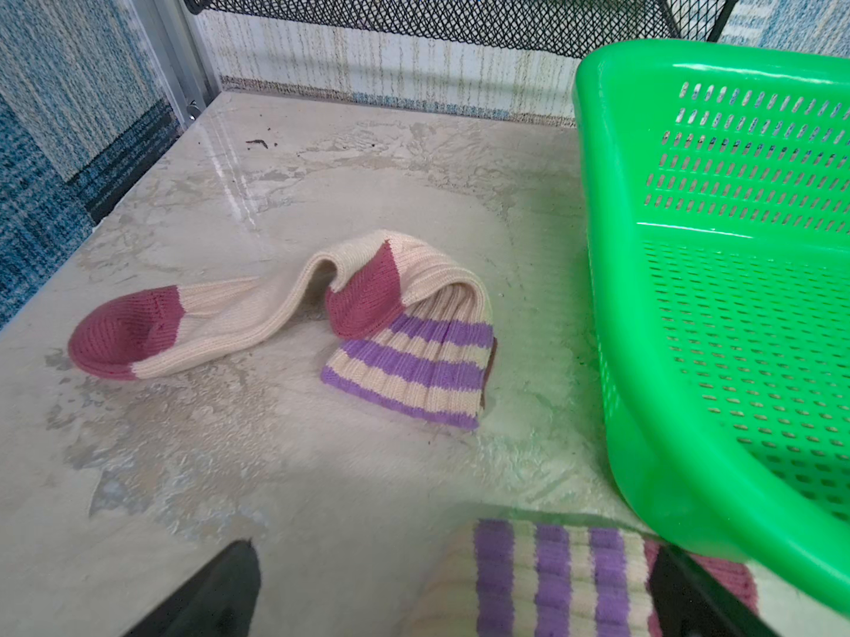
The green basket at pixel (819,206): offset from the fingertips, in the hand frame? In cm, please.
right: 22.9 centimetres, up: 4.6 centimetres, forward: 20.1 centimetres
